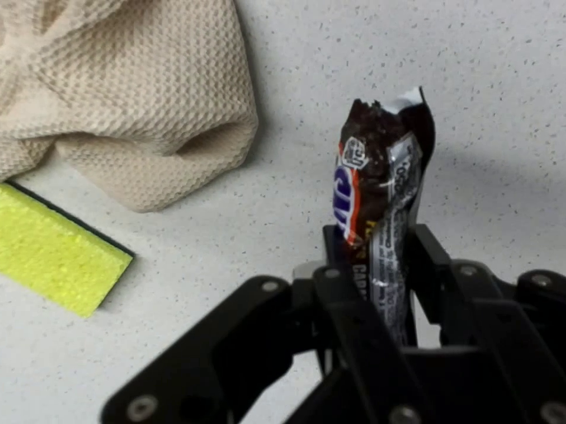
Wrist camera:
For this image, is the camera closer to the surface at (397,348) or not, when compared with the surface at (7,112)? yes
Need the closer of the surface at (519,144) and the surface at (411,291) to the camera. the surface at (411,291)
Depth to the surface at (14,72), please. 24.1 centimetres
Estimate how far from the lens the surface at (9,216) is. 29.5 centimetres
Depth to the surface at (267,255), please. 35.1 centimetres
